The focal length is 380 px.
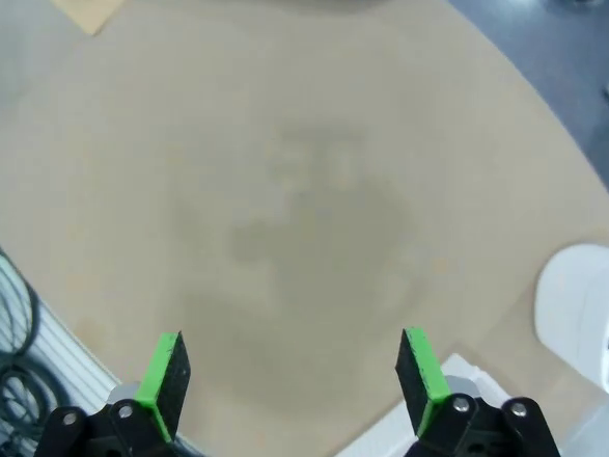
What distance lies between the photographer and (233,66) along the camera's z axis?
362 millimetres

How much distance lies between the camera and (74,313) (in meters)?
0.40

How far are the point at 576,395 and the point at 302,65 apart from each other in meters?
0.56

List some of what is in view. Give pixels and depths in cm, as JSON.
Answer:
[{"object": "white lidded bin", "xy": [589, 319], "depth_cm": 27.4}]

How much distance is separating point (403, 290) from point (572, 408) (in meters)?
0.34

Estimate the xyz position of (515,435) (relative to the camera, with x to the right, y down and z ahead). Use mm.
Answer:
(55, 54, 77)

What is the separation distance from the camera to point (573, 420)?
40.1 cm

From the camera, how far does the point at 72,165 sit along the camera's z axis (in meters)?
0.38

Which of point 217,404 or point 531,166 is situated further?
point 217,404

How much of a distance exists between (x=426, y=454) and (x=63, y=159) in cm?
45.5

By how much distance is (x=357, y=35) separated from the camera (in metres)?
0.36

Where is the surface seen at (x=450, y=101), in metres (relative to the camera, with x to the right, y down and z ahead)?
(0.154, -0.134, 0.362)

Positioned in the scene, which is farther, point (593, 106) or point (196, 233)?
point (593, 106)

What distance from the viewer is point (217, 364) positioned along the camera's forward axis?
0.40 meters

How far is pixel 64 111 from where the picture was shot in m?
0.37

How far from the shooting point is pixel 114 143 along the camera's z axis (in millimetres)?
373

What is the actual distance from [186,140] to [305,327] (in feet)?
0.76

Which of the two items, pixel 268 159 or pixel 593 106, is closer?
pixel 268 159
